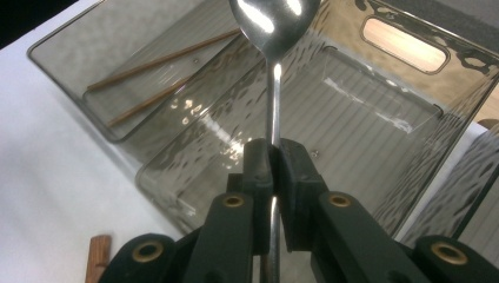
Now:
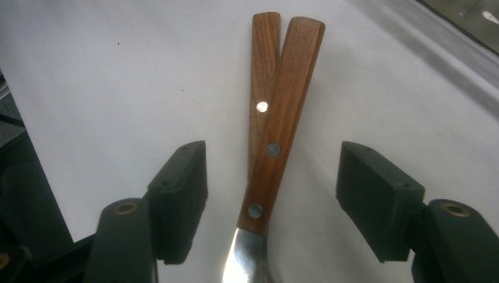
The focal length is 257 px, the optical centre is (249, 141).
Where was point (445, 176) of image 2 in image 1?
out of view
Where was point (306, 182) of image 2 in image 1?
out of view
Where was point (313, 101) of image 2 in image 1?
out of view
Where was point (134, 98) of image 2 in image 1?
out of view
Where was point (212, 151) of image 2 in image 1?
out of view
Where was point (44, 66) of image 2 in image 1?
out of view
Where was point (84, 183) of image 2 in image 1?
out of view
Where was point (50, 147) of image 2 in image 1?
out of view
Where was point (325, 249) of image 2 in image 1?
out of view
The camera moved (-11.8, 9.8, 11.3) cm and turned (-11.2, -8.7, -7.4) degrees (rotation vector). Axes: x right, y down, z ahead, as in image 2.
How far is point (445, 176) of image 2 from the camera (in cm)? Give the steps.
Same point in image 1: out of view, so can't triangulate
Depth by eye ~ 12.0 cm
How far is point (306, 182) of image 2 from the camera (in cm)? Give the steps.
Same point in image 1: out of view, so can't triangulate
Depth by eye ~ 13.0 cm
